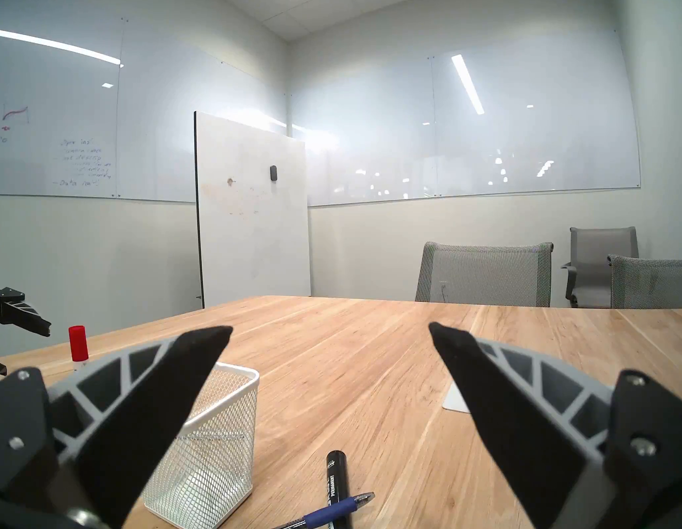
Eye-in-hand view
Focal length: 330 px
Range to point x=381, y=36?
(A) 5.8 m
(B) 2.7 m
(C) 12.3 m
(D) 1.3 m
(B) 2.7 m
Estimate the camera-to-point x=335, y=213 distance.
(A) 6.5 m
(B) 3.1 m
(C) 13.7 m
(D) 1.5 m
(B) 3.1 m
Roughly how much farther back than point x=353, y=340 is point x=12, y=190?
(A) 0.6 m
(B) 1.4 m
(A) 0.6 m
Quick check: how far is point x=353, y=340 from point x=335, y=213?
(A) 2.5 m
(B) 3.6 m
(A) 2.5 m
